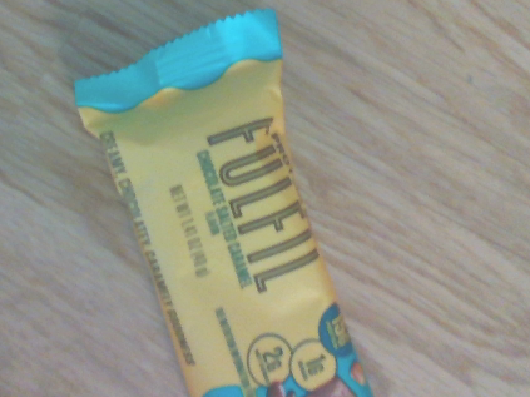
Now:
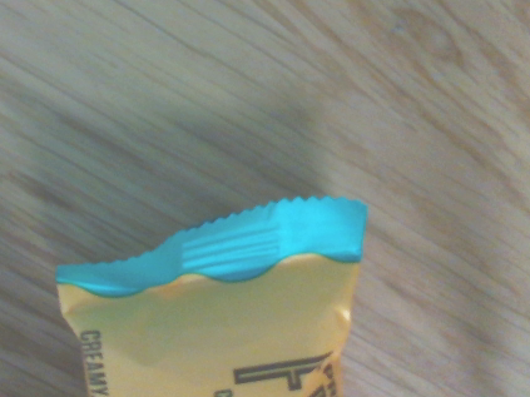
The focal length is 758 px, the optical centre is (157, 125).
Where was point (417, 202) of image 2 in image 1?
[370, 32]
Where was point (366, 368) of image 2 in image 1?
[340, 151]
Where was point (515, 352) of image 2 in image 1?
[447, 140]
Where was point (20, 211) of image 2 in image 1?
[95, 37]
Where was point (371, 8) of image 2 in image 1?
out of view
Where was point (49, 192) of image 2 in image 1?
[114, 24]
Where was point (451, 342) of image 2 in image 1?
[400, 132]
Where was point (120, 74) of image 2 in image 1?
out of view
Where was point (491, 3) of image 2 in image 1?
out of view
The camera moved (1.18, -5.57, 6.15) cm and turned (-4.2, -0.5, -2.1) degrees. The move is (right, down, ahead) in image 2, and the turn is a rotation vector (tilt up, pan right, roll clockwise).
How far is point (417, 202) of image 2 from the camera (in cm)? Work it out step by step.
Match in image 1: (370, 32)
Lens distortion: small
Without the rotation = (370, 32) rotated by (4.2, 0.5, 2.1) degrees = (384, -17)
Disparity in y = -17 − 202 = -219 px
Pixels from centre = -17 − 125 = -142 px
Depth = (focal length × move down − pixels from centre × move ahead) / disparity = (758 × (-5.57) − (-142) × 6.15) / (-219) = (-4222.06 − (-873.3)) / (-219) = -3348.76 / (-219) = 15.3 cm
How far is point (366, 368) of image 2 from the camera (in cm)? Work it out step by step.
Match in image 1: (340, 151)
Lens distortion: small
Without the rotation = (340, 151) rotated by (4.2, 0.5, 2.1) degrees = (347, 102)
Disparity in y = 102 − 368 = -266 px
Pixels from centre = 102 − 125 = -23 px
Depth = (focal length × move down − pixels from centre × move ahead) / disparity = (758 × (-5.57) − (-23) × 6.15) / (-266) = (-4222.06 − (-141.45)) / (-266) = -4080.61 / (-266) = 15.3 cm
